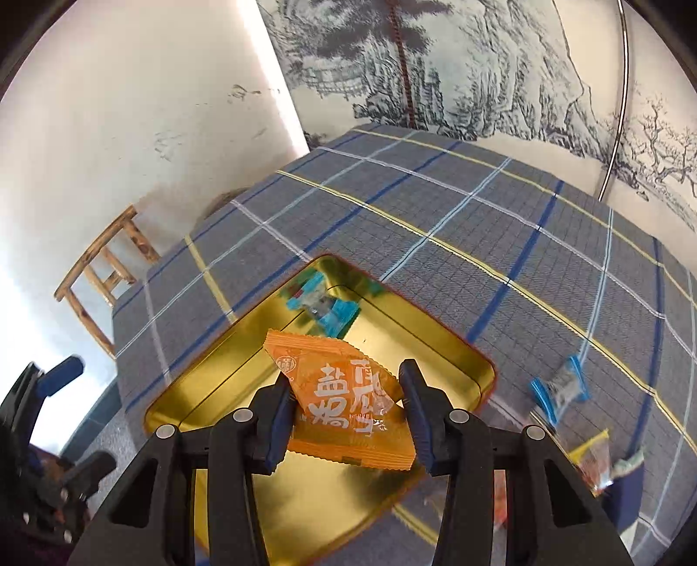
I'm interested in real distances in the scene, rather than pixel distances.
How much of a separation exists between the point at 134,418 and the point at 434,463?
0.342 meters

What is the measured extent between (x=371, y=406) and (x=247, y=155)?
1.048 meters

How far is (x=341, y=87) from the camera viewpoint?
61.0cm

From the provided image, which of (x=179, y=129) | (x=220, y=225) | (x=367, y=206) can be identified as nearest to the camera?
(x=367, y=206)

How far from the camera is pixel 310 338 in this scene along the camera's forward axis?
115 millimetres

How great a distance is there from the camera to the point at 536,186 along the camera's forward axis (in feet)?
1.040

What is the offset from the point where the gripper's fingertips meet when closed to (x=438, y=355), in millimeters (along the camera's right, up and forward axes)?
(71, -12, 79)

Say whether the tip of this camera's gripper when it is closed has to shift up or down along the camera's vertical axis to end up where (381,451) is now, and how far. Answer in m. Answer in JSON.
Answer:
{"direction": "down", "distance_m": 0.027}

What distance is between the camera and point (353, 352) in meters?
0.109

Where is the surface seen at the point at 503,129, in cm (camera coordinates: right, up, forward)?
(33.4, 36.1, 42.9)

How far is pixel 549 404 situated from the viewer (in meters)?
0.149

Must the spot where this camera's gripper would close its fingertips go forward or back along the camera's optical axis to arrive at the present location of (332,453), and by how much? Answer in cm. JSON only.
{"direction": "back", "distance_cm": 3.3}

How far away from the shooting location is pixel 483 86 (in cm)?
38.0

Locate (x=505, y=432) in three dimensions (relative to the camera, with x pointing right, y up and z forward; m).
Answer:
(0.052, -0.045, 0.069)

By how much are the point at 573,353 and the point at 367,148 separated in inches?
18.83

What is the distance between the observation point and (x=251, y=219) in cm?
39.1

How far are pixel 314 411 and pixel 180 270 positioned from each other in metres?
0.375

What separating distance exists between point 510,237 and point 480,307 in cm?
11.2

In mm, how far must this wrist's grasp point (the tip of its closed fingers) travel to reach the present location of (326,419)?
37

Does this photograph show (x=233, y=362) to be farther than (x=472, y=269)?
No

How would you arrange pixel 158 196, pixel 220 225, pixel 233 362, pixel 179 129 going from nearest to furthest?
pixel 233 362
pixel 220 225
pixel 179 129
pixel 158 196

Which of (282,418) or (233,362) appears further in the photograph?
(233,362)

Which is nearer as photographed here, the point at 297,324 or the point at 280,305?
the point at 280,305

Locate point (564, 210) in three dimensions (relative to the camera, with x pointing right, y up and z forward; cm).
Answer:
(30.8, 12.2, 27.9)

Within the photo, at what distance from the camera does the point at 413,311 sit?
191mm

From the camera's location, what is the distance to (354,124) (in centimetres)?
70.8

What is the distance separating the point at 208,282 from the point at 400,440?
32.0 cm
